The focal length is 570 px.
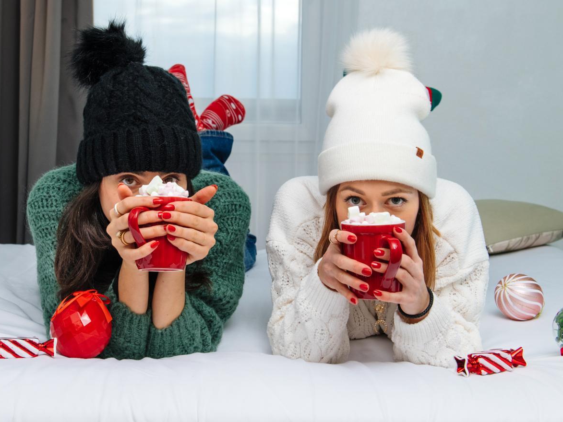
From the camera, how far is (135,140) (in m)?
1.03

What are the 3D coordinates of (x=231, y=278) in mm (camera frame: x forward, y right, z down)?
(1294, -115, 155)

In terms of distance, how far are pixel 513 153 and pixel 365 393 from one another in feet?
7.60

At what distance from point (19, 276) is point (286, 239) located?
2.95 ft

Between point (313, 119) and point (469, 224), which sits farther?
point (313, 119)

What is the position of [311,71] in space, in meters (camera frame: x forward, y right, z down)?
(2.71, 0.14, -0.67)

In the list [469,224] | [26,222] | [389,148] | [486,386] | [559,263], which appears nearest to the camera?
[486,386]

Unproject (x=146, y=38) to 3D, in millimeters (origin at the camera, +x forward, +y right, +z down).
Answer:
(2666, -633, -810)

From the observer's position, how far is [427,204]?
3.70ft

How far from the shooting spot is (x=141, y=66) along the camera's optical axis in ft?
3.60

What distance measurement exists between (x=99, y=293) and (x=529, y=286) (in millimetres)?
988

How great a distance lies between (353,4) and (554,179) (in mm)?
1319

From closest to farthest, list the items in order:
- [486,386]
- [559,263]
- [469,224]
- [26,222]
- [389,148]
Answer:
[486,386] → [389,148] → [469,224] → [559,263] → [26,222]

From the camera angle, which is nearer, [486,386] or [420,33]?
[486,386]

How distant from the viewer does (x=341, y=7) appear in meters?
2.62

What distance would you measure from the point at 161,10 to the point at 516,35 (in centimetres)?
170

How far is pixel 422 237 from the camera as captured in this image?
3.68 ft

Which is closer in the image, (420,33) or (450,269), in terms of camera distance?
(450,269)

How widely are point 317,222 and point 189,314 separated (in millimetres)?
351

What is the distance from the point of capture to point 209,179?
4.48ft

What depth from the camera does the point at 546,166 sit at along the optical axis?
2831mm

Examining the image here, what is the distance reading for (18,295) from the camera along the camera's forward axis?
4.85 ft

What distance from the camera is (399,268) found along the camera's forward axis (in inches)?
34.2
